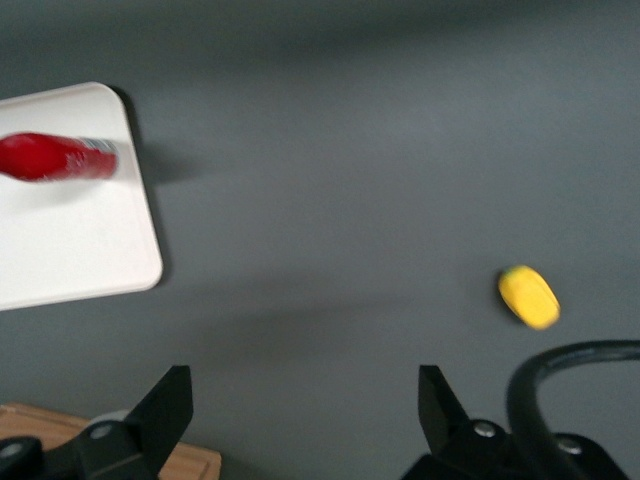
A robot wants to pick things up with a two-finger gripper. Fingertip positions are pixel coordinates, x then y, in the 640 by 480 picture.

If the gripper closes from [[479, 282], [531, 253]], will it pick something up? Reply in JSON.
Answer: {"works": false, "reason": "slips"}

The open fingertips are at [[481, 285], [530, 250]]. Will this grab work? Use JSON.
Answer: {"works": false, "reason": "slips"}

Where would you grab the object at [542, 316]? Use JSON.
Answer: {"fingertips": [[496, 307], [548, 278]]}

